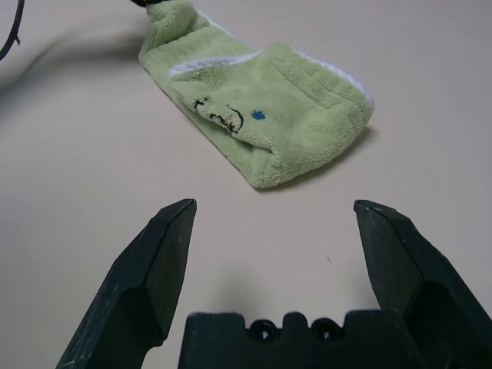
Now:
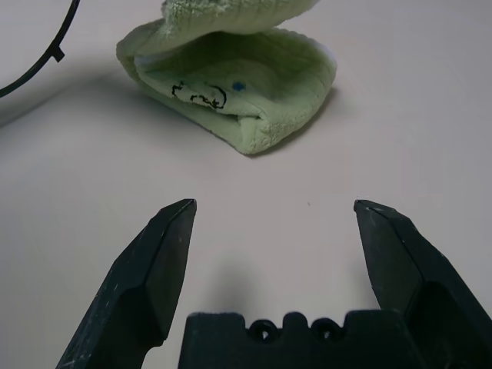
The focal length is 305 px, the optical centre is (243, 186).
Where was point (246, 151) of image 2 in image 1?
[254, 184]
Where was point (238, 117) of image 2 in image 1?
[253, 146]
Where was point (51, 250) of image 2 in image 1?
[39, 257]
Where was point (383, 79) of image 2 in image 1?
[424, 124]
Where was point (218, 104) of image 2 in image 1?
[234, 128]
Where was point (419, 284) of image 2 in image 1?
on the gripper
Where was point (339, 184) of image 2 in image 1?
[349, 239]
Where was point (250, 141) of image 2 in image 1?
[259, 175]
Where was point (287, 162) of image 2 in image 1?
[297, 203]
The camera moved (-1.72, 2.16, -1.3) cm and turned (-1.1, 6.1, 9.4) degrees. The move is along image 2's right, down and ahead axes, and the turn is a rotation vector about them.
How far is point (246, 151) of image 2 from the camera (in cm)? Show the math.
In image 1: (254, 184)
Lens distortion: small
Corrected for the turn = (254, 184) rotated by (1.1, -6.1, -9.4) degrees = (221, 179)
Shift in y = 179 - 151 = 28 px
Pixels from centre = 179 - 186 = -7 px
Depth = (focal length * move down - pixels from centre * move ahead) / shift = (305 * 2.16 - (-7) * (-1.3)) / 28 = (658.8 - 9.1) / 28 = 649.7 / 28 = 23.2 cm
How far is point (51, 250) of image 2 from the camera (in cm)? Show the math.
In image 1: (39, 257)
Lens distortion: small
Corrected for the turn = (39, 257) rotated by (1.1, -6.1, -9.4) degrees = (5, 294)
Shift in x = 5 - 51 = -46 px
Pixels from centre = 5 - 243 = -238 px
Depth = (focal length * move right - pixels from centre * move ahead) / shift = (305 * (-1.72) - (-238) * (-1.3)) / (-46) = (-524.6 - 309.4) / (-46) = -834 / (-46) = 18.1 cm
